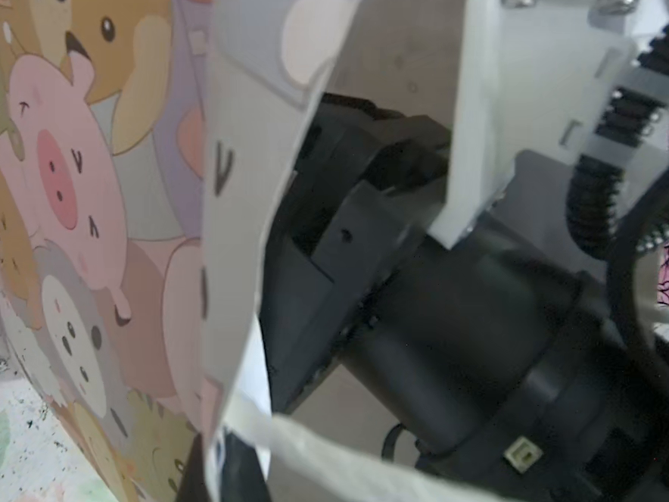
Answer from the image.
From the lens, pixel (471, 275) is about 0.133 meters away.
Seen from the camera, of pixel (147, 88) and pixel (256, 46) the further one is pixel (147, 88).
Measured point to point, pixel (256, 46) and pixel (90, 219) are 0.080 meters apart.
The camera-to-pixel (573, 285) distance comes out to 0.136 meters.
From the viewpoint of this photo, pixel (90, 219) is 0.124 meters away.
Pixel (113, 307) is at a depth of 0.129 meters.
